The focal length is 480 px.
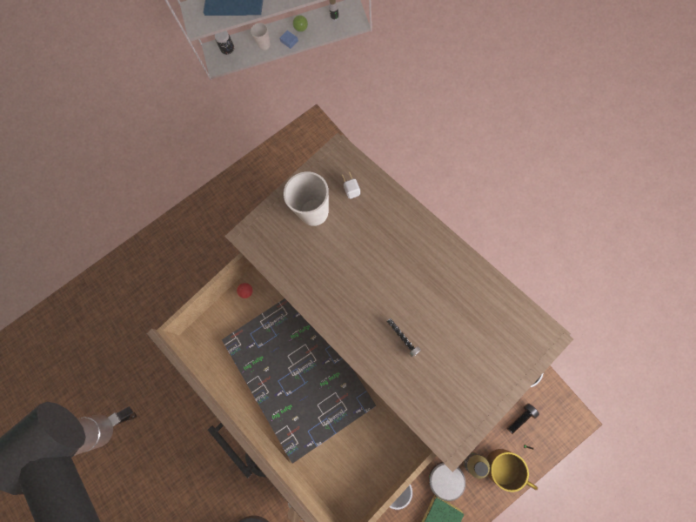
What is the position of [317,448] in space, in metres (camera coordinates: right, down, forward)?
(-0.051, 0.318, 0.806)

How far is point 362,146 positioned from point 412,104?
312mm

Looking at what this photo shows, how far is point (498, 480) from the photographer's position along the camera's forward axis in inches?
45.69

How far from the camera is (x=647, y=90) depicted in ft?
6.99

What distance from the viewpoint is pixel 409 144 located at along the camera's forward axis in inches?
84.67

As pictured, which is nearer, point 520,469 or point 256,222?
point 256,222

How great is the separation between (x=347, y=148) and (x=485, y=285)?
33.5cm

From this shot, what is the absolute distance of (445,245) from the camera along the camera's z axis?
77.8 cm

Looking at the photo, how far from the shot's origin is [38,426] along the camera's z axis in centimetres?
70.7

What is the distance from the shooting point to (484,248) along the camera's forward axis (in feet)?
6.54

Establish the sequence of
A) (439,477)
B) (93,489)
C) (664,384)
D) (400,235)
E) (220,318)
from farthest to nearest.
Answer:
(664,384) → (93,489) → (439,477) → (220,318) → (400,235)

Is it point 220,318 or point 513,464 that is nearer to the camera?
point 220,318

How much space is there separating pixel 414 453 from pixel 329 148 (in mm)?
542

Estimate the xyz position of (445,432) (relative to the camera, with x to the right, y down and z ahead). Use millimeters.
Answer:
(144, 254, 702)

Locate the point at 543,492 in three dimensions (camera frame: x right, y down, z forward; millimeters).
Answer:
(711, 845, 1733)

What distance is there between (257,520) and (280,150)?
1012 mm

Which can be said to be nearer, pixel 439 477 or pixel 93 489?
pixel 439 477

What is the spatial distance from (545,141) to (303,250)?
1.69 meters

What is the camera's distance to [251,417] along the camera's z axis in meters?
0.83

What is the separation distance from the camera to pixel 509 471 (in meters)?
1.16

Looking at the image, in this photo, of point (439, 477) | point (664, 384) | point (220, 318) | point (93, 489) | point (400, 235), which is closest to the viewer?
point (400, 235)

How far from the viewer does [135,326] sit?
1.34m

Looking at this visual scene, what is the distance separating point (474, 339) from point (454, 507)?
24.09 inches
